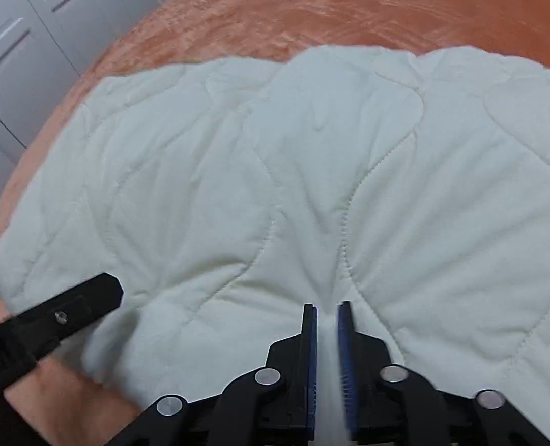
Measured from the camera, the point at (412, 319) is 0.108 m away.
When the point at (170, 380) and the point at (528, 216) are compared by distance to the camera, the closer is the point at (528, 216).
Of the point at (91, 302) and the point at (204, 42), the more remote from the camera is the point at (204, 42).
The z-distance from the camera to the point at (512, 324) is 0.089 m.
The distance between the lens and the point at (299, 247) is 0.138 m.
